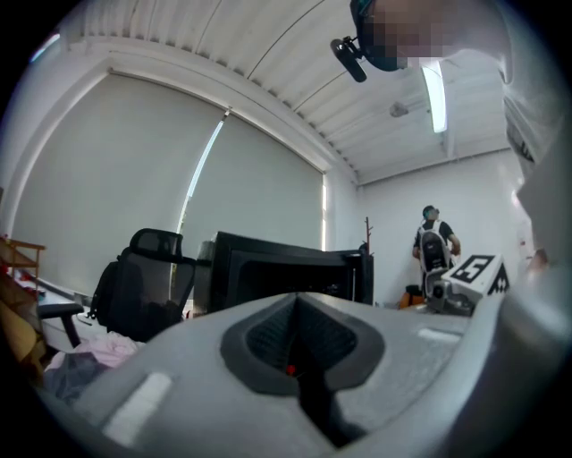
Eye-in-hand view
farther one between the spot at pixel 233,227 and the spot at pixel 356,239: the spot at pixel 356,239
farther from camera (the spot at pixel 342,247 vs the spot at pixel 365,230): the spot at pixel 365,230
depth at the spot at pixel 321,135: 1.81 meters
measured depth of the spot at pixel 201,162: 1.00 meters
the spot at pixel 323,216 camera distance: 2.04 meters
